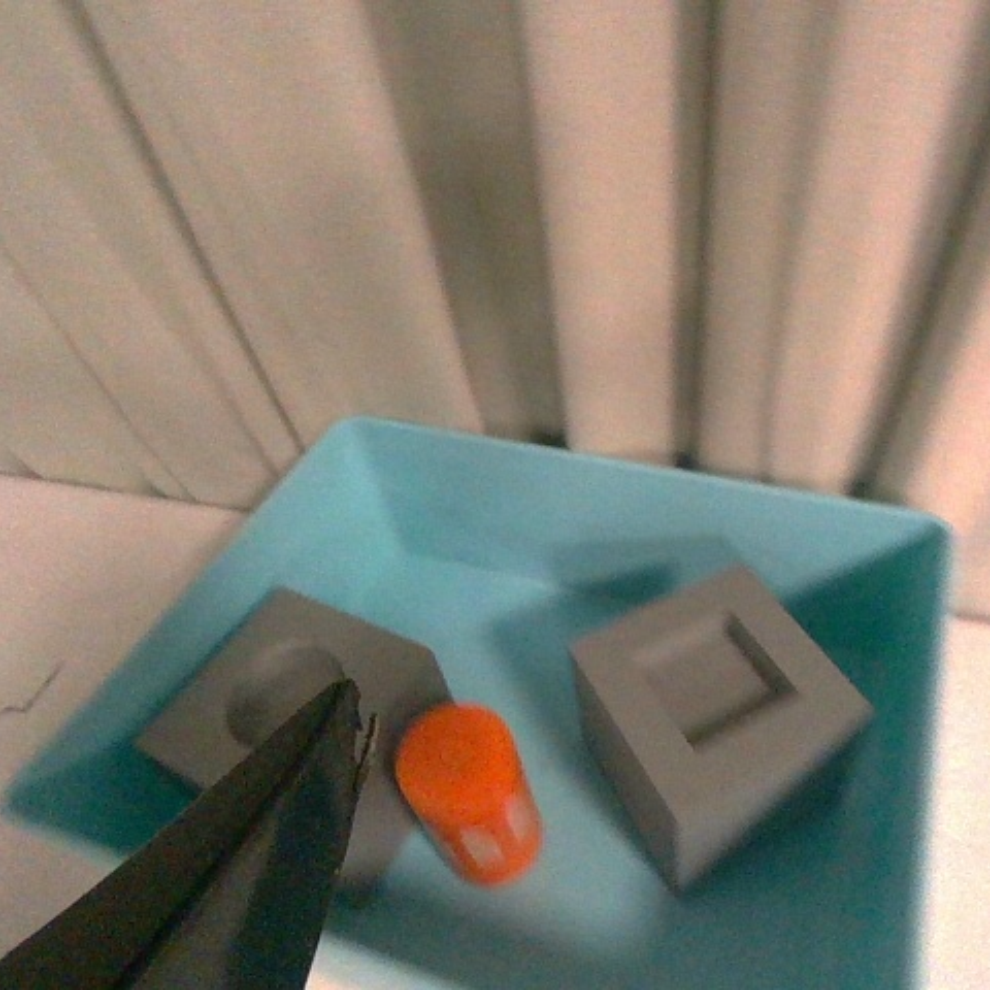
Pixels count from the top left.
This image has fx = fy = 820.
Distance from the fingertips to the recessed cube seen at column 712, row 706: 22.8 cm.
You point straight at the orange cylinder after moving 5.6 cm to the left and 16.6 cm down.
The gap between the jaw tips and the blue box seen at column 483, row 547 is about 37.3 cm.
Along where the gripper points, the separation between its tips and the orange cylinder is 13.3 cm.
